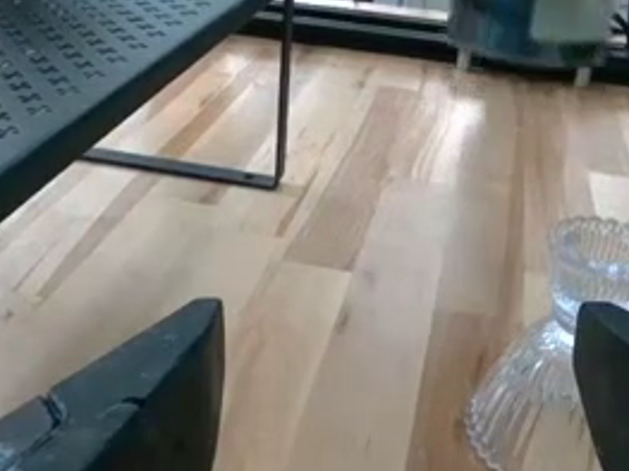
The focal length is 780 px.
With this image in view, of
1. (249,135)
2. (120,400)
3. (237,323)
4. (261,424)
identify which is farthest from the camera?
(249,135)

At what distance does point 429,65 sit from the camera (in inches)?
29.51

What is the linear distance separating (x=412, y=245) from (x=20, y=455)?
1.277 ft

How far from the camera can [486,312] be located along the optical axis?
39.2 cm

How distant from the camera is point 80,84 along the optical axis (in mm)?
255

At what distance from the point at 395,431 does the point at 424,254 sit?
14.2 cm

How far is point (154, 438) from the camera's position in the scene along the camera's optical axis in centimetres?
7.7

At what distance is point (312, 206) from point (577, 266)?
236 millimetres

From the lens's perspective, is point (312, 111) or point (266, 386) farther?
point (312, 111)

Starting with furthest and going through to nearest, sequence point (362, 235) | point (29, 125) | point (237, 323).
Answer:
point (362, 235) > point (237, 323) > point (29, 125)

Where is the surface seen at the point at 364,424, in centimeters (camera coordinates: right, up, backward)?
(2.1, -7.8, -32.1)

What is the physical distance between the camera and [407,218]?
1.555 ft

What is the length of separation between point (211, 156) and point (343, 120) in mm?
124

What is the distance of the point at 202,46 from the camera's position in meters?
0.320

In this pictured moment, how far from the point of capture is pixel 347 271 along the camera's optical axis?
420 mm

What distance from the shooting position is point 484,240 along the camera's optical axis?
1.493 feet

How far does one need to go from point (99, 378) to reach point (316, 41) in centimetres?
74.8

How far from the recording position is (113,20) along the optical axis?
0.318 m

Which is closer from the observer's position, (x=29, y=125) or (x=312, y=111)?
(x=29, y=125)

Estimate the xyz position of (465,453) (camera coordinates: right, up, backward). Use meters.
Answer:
(0.060, -0.086, -0.309)

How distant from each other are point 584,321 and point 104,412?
0.211 feet

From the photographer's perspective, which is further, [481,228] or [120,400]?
[481,228]

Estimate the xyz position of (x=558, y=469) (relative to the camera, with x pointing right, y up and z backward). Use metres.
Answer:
(0.095, -0.091, -0.301)
